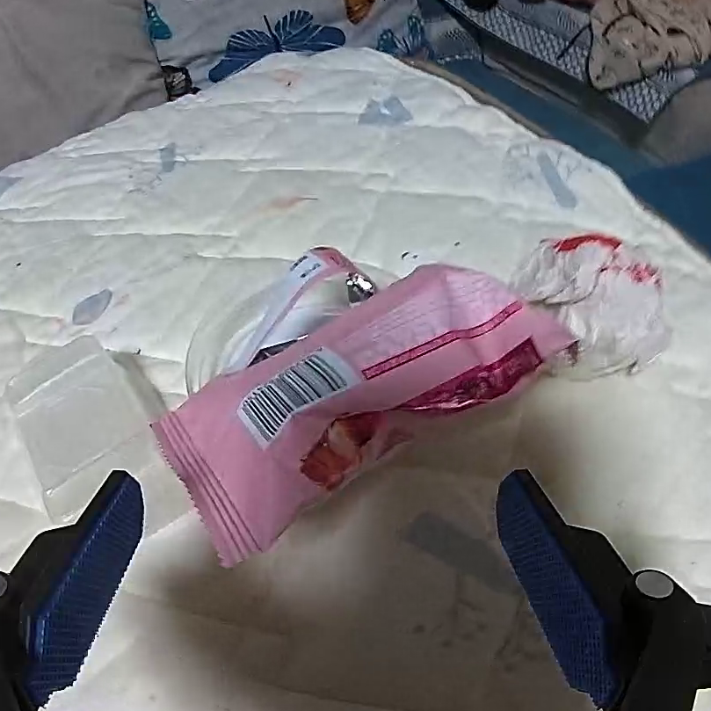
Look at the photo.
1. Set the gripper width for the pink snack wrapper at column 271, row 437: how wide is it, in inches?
1.6 inches
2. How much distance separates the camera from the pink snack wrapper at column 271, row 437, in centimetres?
12.9 centimetres
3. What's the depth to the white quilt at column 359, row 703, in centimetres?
12.8 centimetres
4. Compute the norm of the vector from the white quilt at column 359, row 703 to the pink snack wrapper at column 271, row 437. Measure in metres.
0.084 metres
